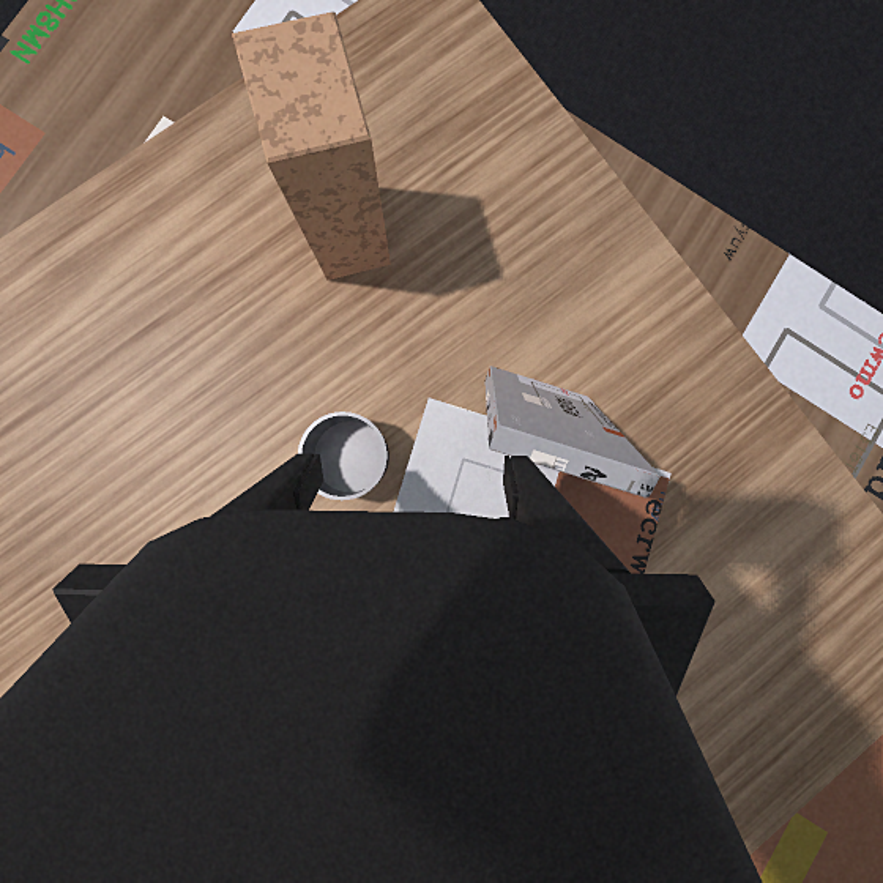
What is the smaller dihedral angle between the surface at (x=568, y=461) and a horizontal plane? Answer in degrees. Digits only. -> 25
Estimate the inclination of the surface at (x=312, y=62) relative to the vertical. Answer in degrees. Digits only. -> 90
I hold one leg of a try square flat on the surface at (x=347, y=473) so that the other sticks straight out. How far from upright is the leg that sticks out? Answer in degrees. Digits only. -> 0
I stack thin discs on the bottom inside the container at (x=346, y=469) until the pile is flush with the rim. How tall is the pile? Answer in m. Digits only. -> 0.019
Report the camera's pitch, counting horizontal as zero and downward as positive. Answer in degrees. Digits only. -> 86
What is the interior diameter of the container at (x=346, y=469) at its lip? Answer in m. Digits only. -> 0.033
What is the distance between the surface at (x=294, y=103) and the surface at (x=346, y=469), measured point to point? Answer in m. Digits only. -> 0.129
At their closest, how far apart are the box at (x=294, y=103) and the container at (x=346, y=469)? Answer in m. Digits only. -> 0.064
